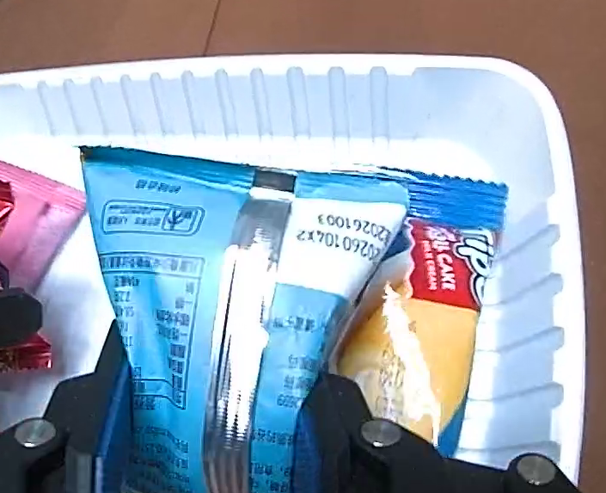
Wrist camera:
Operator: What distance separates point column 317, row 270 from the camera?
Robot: 96 mm
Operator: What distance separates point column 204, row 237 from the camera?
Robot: 95 mm
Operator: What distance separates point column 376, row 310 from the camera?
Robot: 135 mm
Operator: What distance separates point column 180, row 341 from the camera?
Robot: 93 mm
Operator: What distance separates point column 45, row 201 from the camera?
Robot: 192 mm
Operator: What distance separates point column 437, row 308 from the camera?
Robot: 135 mm
